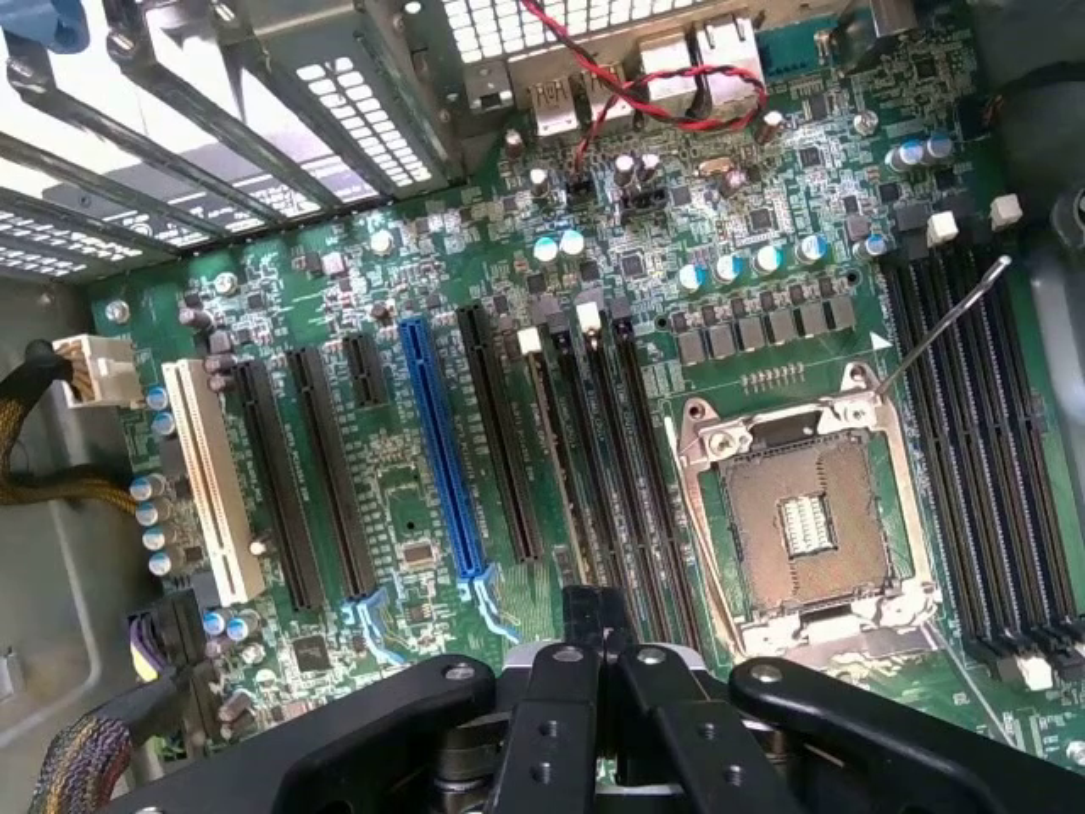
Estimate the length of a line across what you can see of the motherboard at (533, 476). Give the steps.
Real size ≈ 31.7 cm
Edges: (149, 555), (1044, 373)
Size in pixels = √((1044 − 149)² + (555 − 373)²) = 913 px
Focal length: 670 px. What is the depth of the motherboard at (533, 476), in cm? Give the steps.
Depth = focal length × real size / size in pixels = 670 × 31.7 / 913 = 23.3 cm
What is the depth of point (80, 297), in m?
0.239
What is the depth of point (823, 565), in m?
0.229
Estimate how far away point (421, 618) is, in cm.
23.8
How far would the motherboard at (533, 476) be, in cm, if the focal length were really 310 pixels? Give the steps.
Depth = focal length × real size / size in pixels = 310 × 31.7 / 913 = 10.8 cm
